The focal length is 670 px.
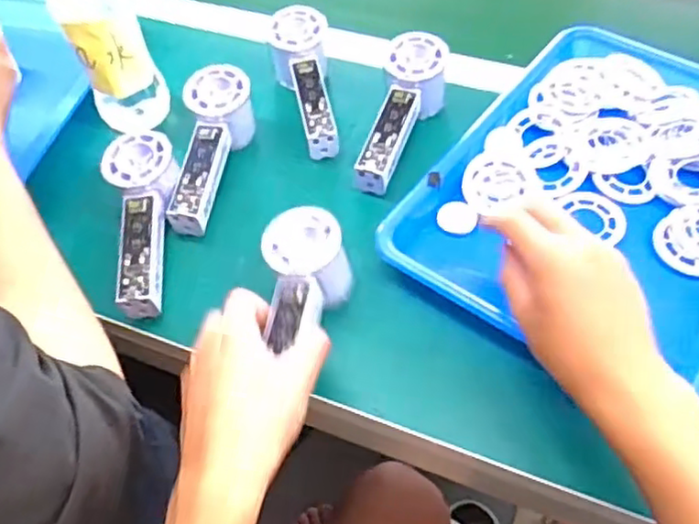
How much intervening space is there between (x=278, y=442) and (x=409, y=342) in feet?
0.534

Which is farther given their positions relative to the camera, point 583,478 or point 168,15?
point 168,15

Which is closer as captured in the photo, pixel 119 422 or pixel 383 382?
pixel 119 422

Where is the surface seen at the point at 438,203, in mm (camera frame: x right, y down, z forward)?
(73, -47, 547)

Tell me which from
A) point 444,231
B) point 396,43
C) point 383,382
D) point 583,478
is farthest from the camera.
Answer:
point 396,43

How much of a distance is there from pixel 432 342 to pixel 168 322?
0.202 m

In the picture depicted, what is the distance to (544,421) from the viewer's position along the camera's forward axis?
44.5 cm

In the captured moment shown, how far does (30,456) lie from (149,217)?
0.800 ft

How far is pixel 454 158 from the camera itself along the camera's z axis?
0.562 metres

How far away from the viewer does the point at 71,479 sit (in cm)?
33.0

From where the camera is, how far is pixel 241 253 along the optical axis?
0.555 m

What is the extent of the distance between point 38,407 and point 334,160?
34.9 centimetres

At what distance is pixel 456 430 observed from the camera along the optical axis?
45.5cm

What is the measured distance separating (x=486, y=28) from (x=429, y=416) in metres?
1.150

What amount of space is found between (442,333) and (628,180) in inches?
8.13

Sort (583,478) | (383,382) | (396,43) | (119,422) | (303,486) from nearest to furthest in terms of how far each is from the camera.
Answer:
1. (119,422)
2. (583,478)
3. (383,382)
4. (396,43)
5. (303,486)

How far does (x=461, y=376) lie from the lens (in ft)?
1.568

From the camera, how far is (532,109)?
59.1cm

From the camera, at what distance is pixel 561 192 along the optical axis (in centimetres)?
54.0

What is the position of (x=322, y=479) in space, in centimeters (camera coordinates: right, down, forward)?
(-4.4, 35.0, 107.6)

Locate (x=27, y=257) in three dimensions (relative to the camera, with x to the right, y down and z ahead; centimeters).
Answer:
(-19.9, -0.3, 41.4)

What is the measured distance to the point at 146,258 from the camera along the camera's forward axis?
1.656ft
